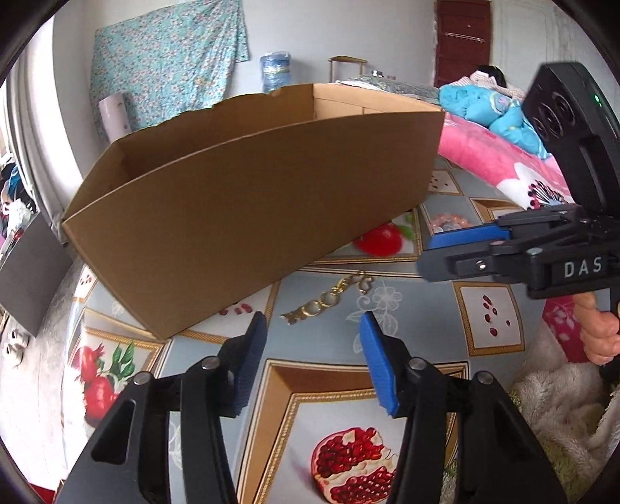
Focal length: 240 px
distance camera the fruit-print tablecloth at <323, 346> Roughly 14.4 cm.
What distance separates pixel <372, 107> from the camera? Approximately 23.5 cm.
Is the cardboard box at <252, 202> more in the foreground than the pink blanket at <496, 163>? (Y/N) Y
